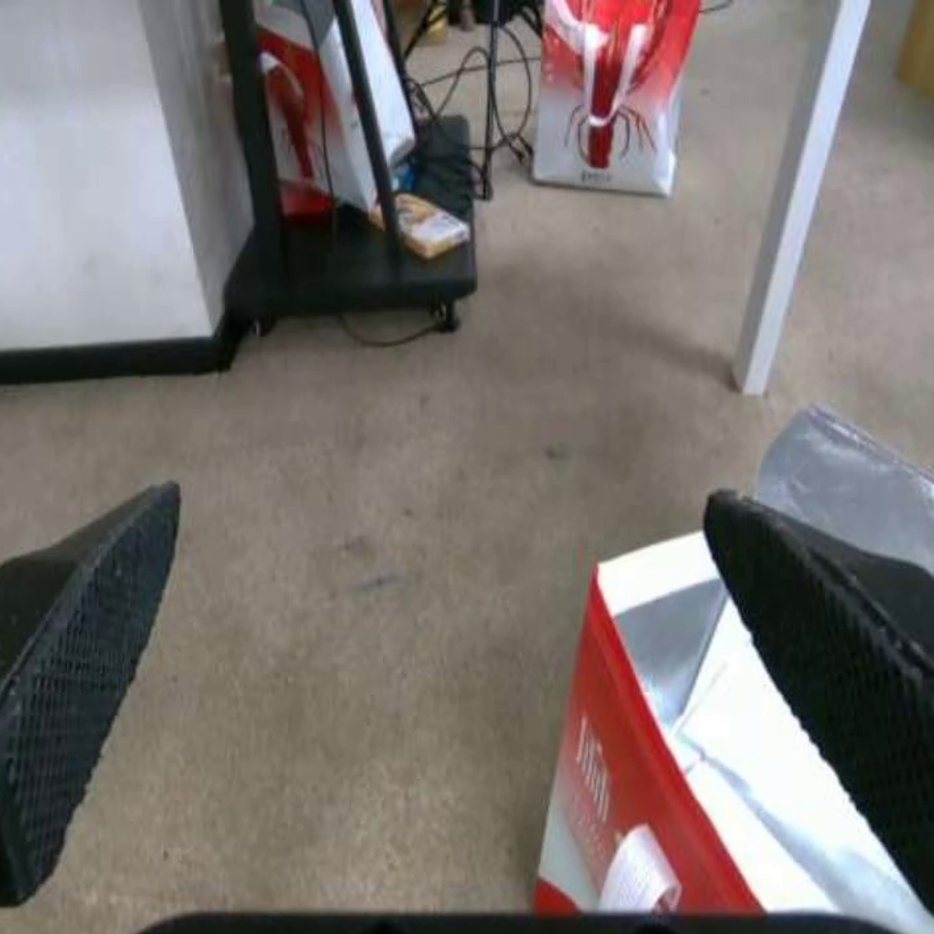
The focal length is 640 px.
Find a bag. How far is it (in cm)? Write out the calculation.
Position in the image: (613, 57)
Opposite edges: (541, 87), (679, 97)
Span in pixels = √((679 - 541)² + (97 - 87)²) = 138 px
True span ≈ 26.5 cm
Depth = focal length · true span / span in pixels = 640 · 26.5 / 138 = 122.9 cm
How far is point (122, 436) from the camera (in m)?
0.955
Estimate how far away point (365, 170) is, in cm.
106.0
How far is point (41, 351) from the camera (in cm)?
104.3
